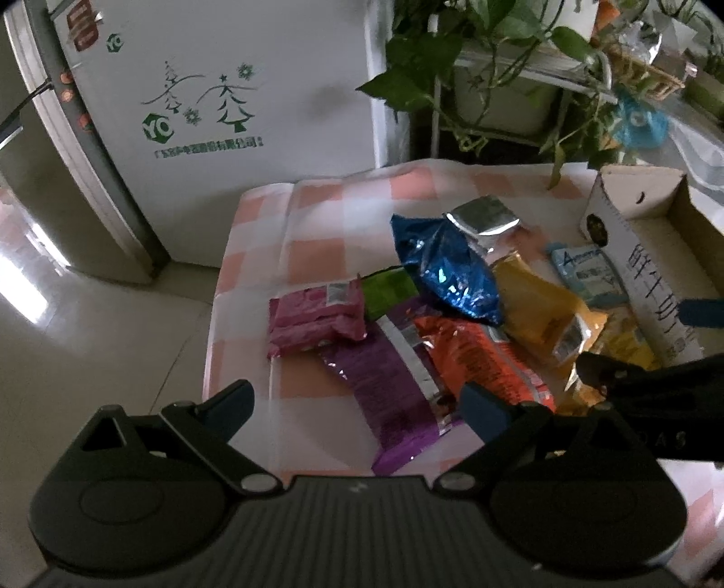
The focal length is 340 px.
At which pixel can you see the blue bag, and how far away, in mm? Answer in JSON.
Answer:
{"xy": [447, 271], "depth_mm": 206}

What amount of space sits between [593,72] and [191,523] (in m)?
0.536

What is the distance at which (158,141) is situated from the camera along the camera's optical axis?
428mm

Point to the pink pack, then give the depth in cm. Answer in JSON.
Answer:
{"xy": [316, 321], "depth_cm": 25.2}

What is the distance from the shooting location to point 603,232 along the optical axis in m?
0.282

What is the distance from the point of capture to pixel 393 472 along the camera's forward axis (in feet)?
0.679

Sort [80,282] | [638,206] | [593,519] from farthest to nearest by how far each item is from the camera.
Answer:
[80,282], [638,206], [593,519]

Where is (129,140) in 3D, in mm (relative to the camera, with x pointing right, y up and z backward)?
(-397, 282, -433)

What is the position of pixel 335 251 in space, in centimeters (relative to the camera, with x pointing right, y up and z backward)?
(-2.3, 5.1, -33.0)

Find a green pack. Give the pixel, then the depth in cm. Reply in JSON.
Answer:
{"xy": [388, 289], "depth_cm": 28.0}

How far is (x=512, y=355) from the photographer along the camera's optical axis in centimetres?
22.1

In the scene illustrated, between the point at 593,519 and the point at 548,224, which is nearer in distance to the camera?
the point at 593,519

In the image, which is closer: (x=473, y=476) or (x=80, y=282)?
(x=473, y=476)

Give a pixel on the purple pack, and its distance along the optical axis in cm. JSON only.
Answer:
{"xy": [385, 388], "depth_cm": 21.2}

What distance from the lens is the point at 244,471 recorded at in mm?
64

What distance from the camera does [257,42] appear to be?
0.922 ft

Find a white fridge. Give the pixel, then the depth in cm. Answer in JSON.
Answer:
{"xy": [217, 113], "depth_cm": 37.2}

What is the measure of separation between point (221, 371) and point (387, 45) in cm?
40.4

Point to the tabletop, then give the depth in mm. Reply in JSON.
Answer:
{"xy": [316, 217], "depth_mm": 360}

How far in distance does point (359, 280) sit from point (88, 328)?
851 mm

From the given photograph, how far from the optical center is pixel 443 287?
0.207 metres

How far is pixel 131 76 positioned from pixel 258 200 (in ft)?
0.975

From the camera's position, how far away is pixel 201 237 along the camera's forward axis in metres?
0.622
